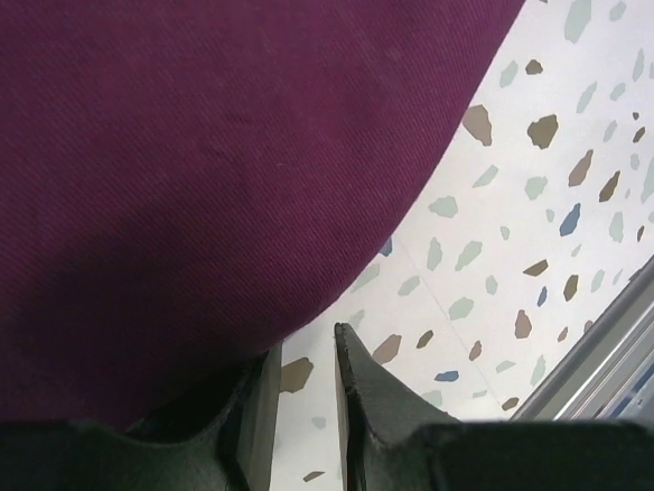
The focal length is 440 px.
From the viewpoint of this photo, the spot at pixel (300, 411) is 18 centimeters away.
The depth of the spot at pixel (329, 394) is 18 centimeters.
Between the spot at pixel (307, 188) and the spot at pixel (454, 213), the lens is nearest to the spot at pixel (307, 188).
In the real scene, the spot at pixel (115, 318) and the spot at pixel (230, 230) are separated by 3 centimeters, point to point.
The segment joining the spot at pixel (307, 188) and the spot at pixel (300, 411) has a length of 11 centimeters.
The picture puts the spot at pixel (37, 94) at a depth of 9 centimeters.
